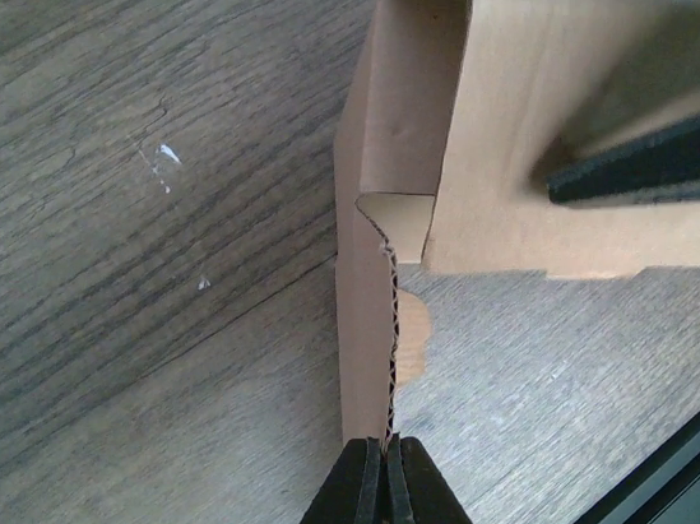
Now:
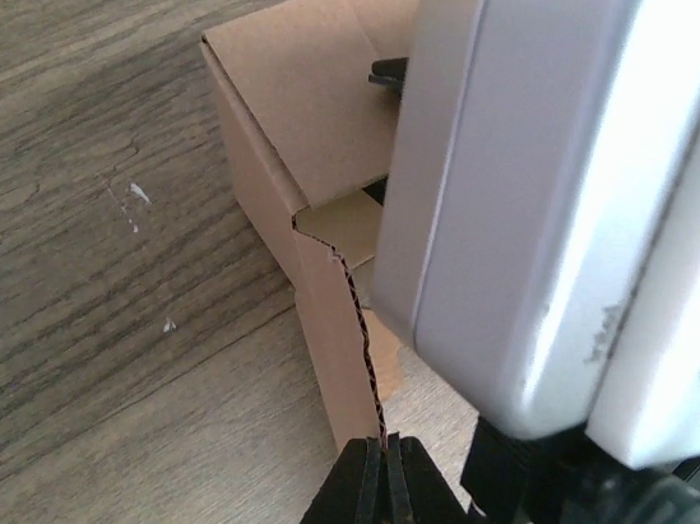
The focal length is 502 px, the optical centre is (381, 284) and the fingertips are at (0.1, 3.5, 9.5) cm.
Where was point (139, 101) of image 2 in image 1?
[165, 61]
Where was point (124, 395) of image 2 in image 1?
[164, 351]
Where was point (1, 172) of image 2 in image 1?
[40, 139]
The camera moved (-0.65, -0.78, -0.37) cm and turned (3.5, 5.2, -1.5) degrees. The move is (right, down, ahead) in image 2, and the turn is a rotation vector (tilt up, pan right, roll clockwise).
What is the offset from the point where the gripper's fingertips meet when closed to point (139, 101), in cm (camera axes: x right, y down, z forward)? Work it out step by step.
Same point in image 1: (165, 61)
Lens distortion: small
With the camera's turn undone = (165, 61) rotated by (-3.5, -5.2, 1.5) degrees = (121, 82)
Shift in y = 82 - 101 = -19 px
Pixels from centre = 82 - 284 = -202 px
Depth = (focal length * move down - pixels from centre * move ahead) / shift = (502 * (-0.78) - (-202) * (-0.37)) / (-19) = (-391.56 - 74.74) / (-19) = -466.3 / (-19) = 24.5 cm
Right of the camera: about -12.0 cm
Down from the camera: about -9.1 cm
Offset = (right, down, depth) - fingertips = (-12.0, -9.1, 24.5) - (0.1, 3.5, 9.5) = (-12.1, -12.6, 15.0) cm
Between the fingers? no
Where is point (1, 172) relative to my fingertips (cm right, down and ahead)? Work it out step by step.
Same point in image 1: (40, 139)
Lens distortion: small
With the camera's turn undone = (40, 139) rotated by (-3.5, -5.2, 1.5) degrees = (-21, 153)
Shift in x = -21 - 1 = -22 px
Pixels from centre = -21 - 381 = -402 px
Depth = (focal length * move right - pixels from centre * move ahead) / shift = (502 * (-0.65) - (-402) * (-0.37)) / (-22) = (-326.3 - 148.74) / (-22) = -475.04 / (-22) = 21.6 cm
Right of the camera: about -16.6 cm
Down from the camera: about -4.9 cm
Offset = (right, down, depth) - fingertips = (-16.6, -4.9, 21.6) - (0.1, 3.5, 9.5) = (-16.7, -8.4, 12.1) cm
Between the fingers? no
